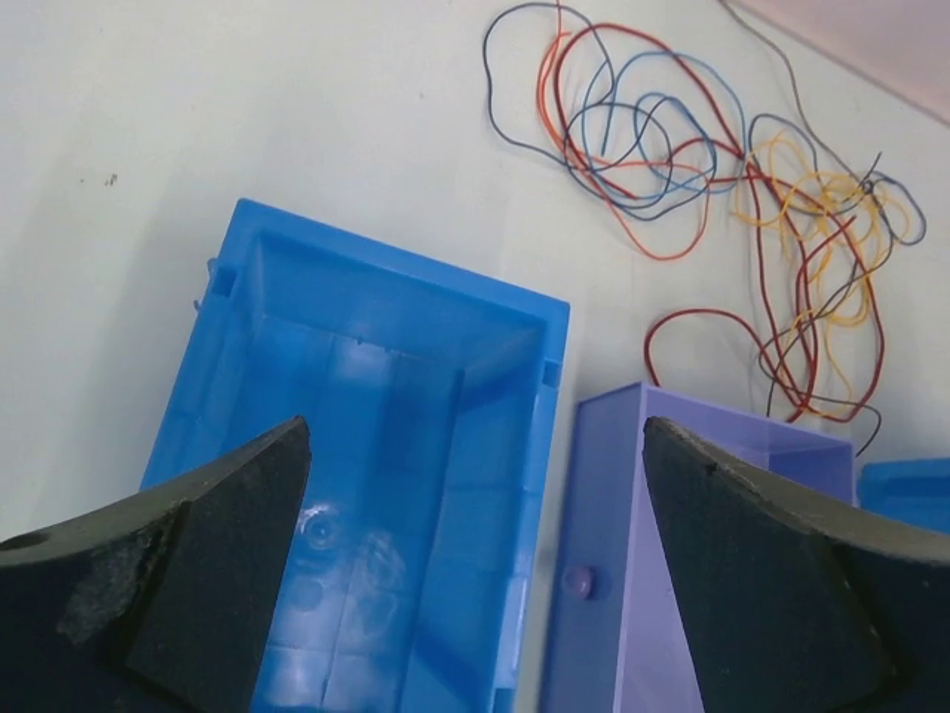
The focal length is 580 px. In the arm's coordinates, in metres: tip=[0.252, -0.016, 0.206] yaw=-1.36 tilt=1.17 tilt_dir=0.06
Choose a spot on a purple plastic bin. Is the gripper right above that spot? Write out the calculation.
Purple plastic bin: at (618, 652)
Where the gripper would land: (361, 477)
Gap right in the picture ≈ 0.119 m
Gap up in the picture ≈ -0.087 m
Picture right, in the arm's axes = (cos(yaw), sin(yaw)) = (cos(-1.36), sin(-1.36)) = (0.209, -0.978)
Picture up, in the arm's axes = (-sin(yaw), cos(yaw)) = (0.978, 0.209)
Move = gap right * picture right + gap up * picture up = 0.119 * (0.209, -0.978) + (-0.087) * (0.978, 0.209) = (-0.060, -0.135) m
Target = tip + move = (0.252, -0.016) + (-0.060, -0.135) = (0.192, -0.151) m
Distance to move = sqrt((-0.060)^2 + (-0.135)^2) = 0.148 m
Lined up (within 0.02 m)? 0.148 >= 0.02, so no
